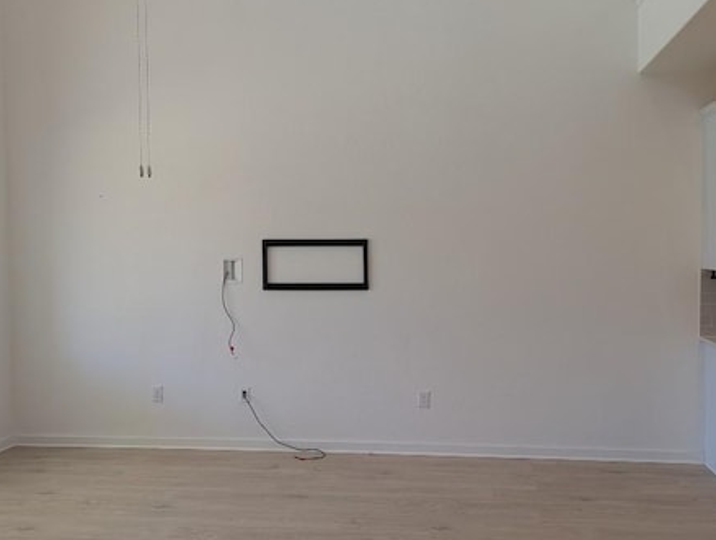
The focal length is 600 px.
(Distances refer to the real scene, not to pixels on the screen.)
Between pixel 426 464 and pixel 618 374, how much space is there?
1473 mm

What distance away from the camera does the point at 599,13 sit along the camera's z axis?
3.95 meters

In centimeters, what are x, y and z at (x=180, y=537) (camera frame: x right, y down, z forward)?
(-90, 137, 318)

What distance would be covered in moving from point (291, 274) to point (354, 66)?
61.8 inches

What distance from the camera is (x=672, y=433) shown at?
4.02m

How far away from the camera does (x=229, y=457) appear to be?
4.36 metres

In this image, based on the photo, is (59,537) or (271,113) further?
(271,113)

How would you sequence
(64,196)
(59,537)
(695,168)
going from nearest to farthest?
(59,537)
(695,168)
(64,196)

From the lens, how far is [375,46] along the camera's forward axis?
4.22 metres

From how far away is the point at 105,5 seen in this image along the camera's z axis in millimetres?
4531

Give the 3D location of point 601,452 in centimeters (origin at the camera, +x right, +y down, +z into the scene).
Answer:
(170, 127, 410)

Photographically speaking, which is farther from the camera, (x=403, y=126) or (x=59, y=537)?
(x=403, y=126)

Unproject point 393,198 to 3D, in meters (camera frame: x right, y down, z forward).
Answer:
(0.26, -0.51, 4.26)

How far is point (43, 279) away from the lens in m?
4.74

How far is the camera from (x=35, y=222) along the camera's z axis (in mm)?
4728

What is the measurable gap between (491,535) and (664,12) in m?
3.10

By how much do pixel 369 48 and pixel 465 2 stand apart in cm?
74

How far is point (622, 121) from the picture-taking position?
3.98 m

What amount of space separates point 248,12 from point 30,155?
6.54ft

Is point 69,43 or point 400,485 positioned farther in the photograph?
point 69,43

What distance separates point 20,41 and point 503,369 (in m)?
4.34

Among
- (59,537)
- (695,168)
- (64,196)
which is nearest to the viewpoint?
(59,537)

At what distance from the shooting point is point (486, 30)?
409 centimetres
